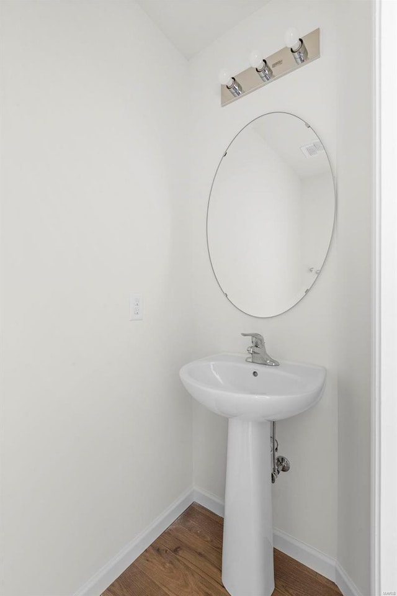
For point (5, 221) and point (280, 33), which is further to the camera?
point (280, 33)

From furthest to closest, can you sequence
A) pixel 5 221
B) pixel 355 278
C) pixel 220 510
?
pixel 220 510, pixel 355 278, pixel 5 221

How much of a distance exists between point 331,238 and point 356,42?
0.69m

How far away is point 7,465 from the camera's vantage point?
91 centimetres

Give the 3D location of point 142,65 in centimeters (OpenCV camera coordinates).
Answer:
(-26, -111, 141)

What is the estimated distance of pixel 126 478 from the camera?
4.30ft

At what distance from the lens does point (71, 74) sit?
110 cm

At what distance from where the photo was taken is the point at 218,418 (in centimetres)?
162

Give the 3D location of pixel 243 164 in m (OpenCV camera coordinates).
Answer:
(0.23, -0.68, 1.50)

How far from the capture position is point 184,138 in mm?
1693

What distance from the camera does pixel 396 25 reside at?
588 millimetres

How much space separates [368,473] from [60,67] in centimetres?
179

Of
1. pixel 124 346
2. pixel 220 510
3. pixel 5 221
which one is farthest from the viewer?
pixel 220 510

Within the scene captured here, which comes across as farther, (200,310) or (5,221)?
(200,310)

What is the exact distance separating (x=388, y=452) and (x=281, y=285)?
86cm

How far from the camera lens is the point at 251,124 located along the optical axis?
4.78 feet

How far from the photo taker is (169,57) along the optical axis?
158 centimetres

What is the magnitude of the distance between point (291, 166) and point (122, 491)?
1626 millimetres

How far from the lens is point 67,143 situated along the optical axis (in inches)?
42.8

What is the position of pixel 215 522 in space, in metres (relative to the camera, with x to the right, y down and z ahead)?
(0.09, 1.17, 1.54)

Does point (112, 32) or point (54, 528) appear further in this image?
point (112, 32)

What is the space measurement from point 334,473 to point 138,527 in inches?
35.9

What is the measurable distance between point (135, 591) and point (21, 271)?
1.31m
